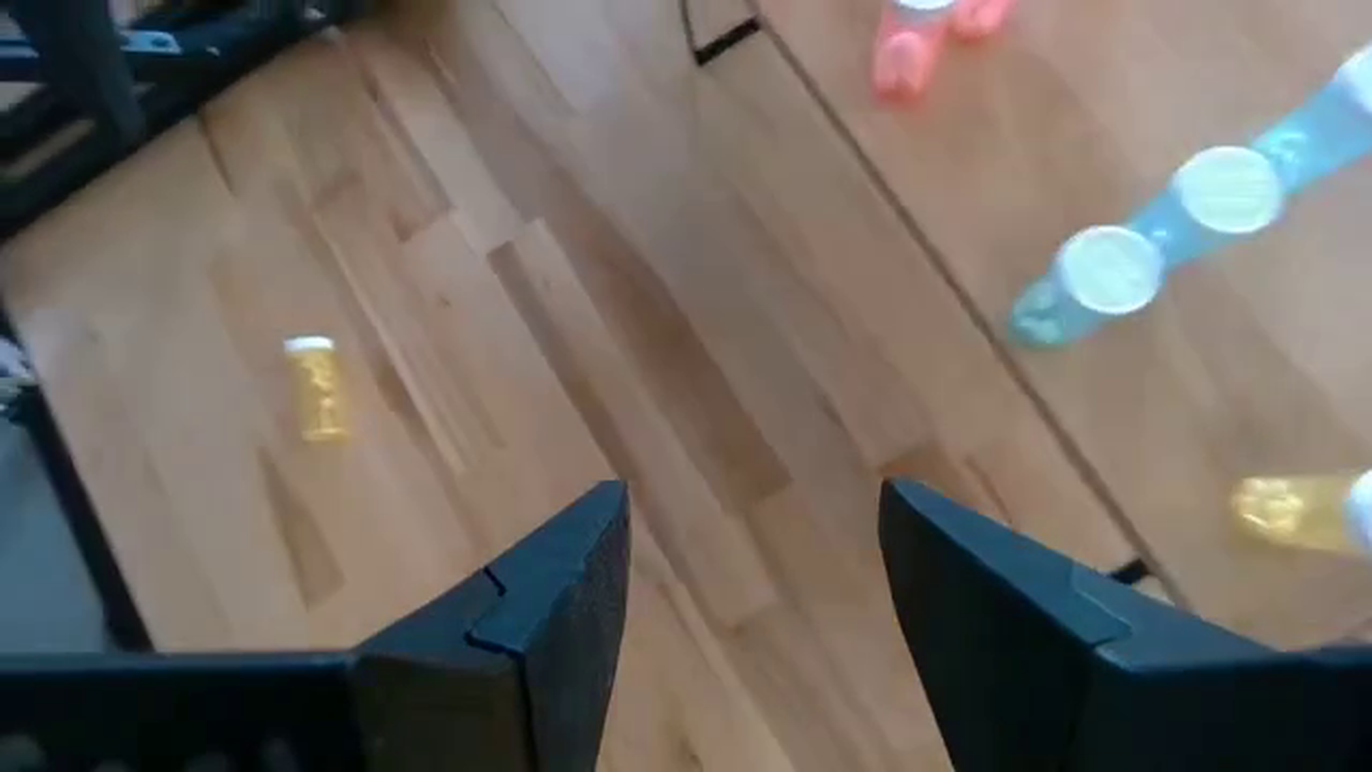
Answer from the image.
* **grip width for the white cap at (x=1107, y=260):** 3 cm
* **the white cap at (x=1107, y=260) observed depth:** 20 cm
